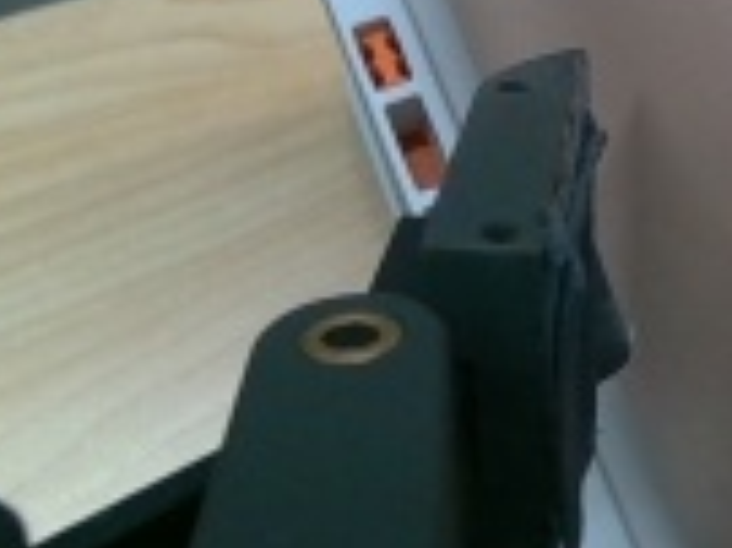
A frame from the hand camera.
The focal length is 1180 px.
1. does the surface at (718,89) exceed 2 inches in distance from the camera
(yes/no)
yes
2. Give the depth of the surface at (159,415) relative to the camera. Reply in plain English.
The camera is separated from the surface at (159,415) by 12.7 inches.
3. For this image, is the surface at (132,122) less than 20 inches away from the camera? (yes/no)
yes
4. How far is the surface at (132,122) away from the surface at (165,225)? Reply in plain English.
The estimated distance from the surface at (165,225) to the surface at (132,122) is 1.3 inches.
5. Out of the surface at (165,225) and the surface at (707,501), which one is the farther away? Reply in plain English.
As for the surface at (165,225) and the surface at (707,501), the farther away is the surface at (165,225).
